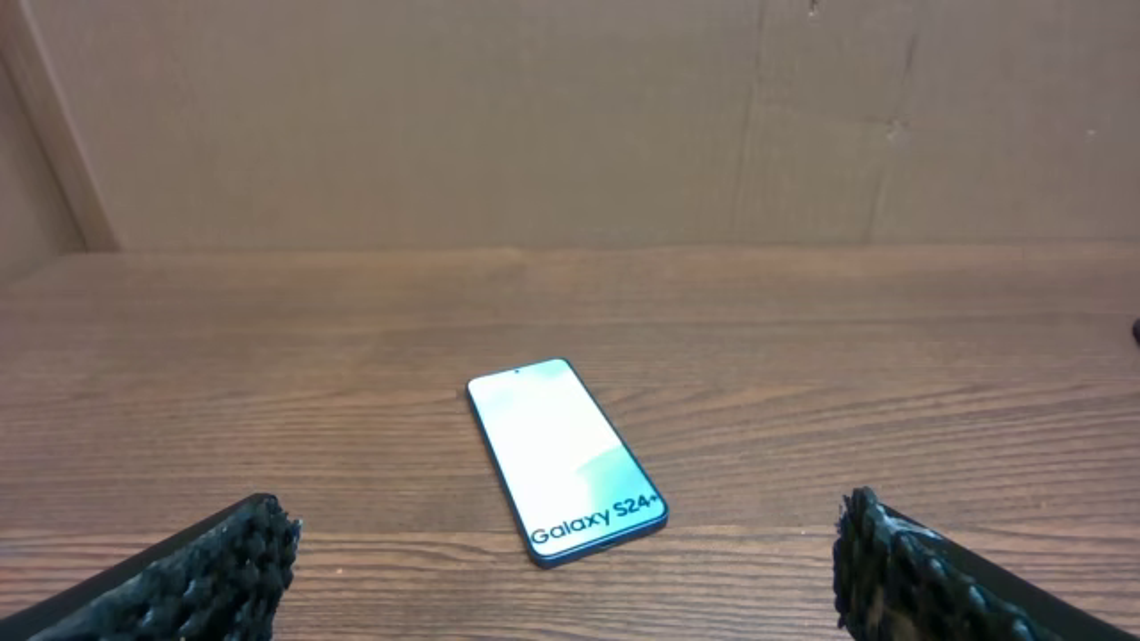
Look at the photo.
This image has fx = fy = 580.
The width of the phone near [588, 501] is 7 cm.
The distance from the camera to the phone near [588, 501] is 31 cm.
